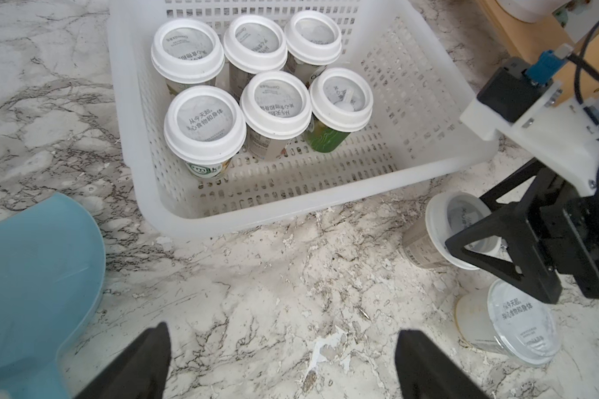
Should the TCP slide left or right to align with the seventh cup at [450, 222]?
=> right
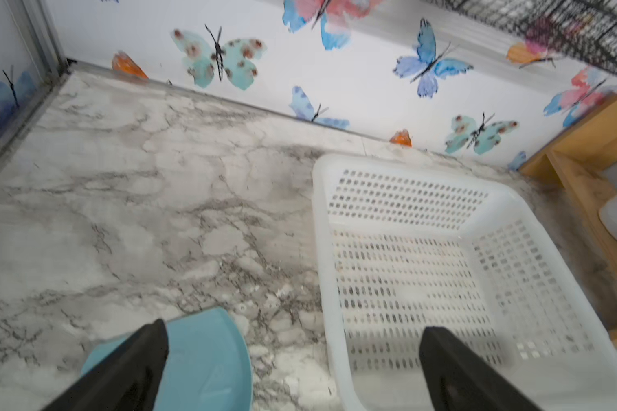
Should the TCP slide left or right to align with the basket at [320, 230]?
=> right
